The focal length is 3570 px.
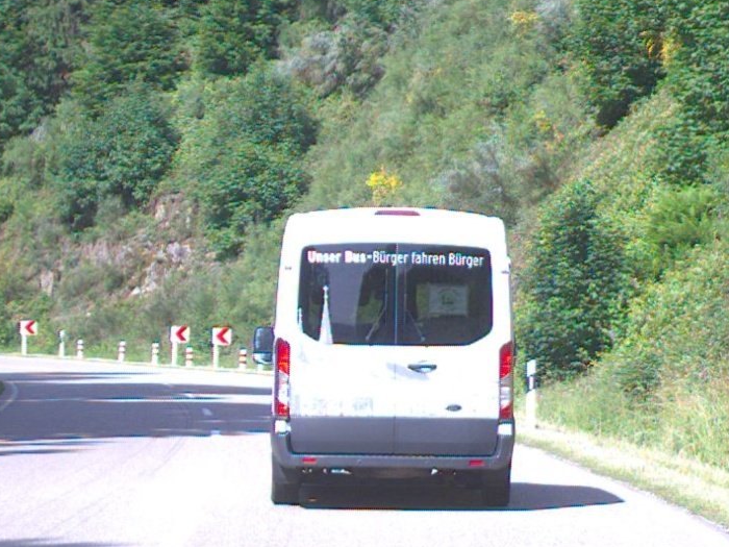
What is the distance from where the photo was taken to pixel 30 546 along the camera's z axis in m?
23.9

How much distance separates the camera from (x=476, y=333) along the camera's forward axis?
28326 mm

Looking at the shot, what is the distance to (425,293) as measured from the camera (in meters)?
28.4

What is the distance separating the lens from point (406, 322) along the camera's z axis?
28.3m

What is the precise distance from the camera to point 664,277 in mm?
67901

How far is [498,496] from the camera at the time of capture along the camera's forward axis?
3044cm

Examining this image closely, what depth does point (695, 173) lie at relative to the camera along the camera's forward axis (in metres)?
73.7
